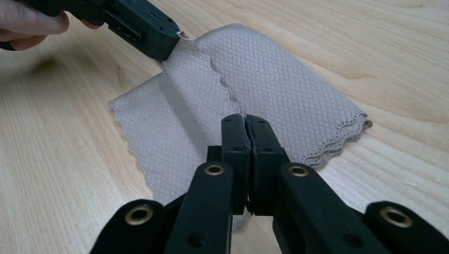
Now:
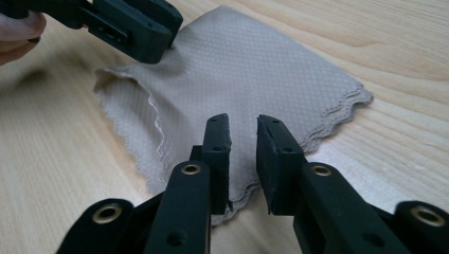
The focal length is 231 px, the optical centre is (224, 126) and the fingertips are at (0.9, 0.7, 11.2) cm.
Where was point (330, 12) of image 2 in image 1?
[329, 40]
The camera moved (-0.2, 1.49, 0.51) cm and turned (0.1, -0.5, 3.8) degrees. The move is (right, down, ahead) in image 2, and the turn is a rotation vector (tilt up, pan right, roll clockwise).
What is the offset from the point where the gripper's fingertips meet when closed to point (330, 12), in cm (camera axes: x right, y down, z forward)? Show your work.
Same point in image 1: (329, 40)
Lens distortion: small
Without the rotation = (329, 40) rotated by (-0.1, 0.5, -3.8) degrees = (325, 33)
Shift in y = 33 - 12 = 21 px
Pixels from centre = 33 - 126 = -93 px
Depth = (focal length × move down - pixels from centre × move ahead) / shift = (231 × 1.49 - (-93) × 0.51) / 21 = (344.19 - (-47.43)) / 21 = 391.62 / 21 = 18.6 cm
Right of the camera ≈ 8.7 cm
Down from the camera ≈ -9.3 cm
Offset = (right, down, depth) - fingertips = (8.7, -9.3, 18.6) - (0.9, 0.7, 11.2) = (7.8, -10.0, 7.4) cm
Between the fingers? no
